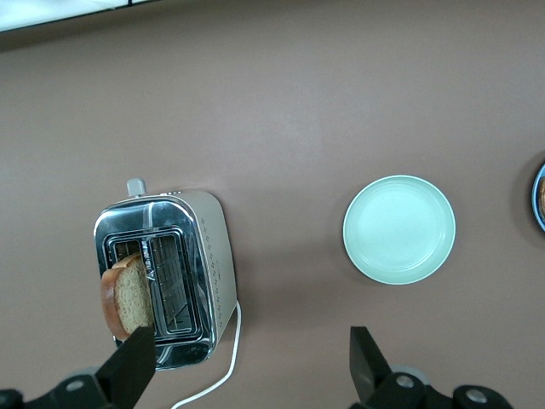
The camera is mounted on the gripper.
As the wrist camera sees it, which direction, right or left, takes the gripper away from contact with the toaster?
right
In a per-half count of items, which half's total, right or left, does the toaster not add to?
right
